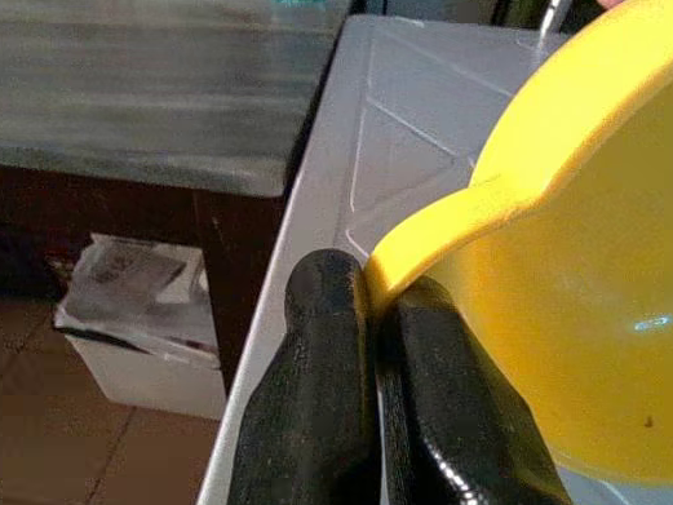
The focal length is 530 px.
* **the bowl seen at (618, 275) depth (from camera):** 13.8 centimetres
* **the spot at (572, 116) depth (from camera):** 7.3 centimetres
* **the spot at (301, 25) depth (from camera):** 48.5 centimetres
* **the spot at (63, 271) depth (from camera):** 108.1 centimetres
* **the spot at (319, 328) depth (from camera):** 7.1 centimetres
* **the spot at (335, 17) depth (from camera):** 50.5 centimetres
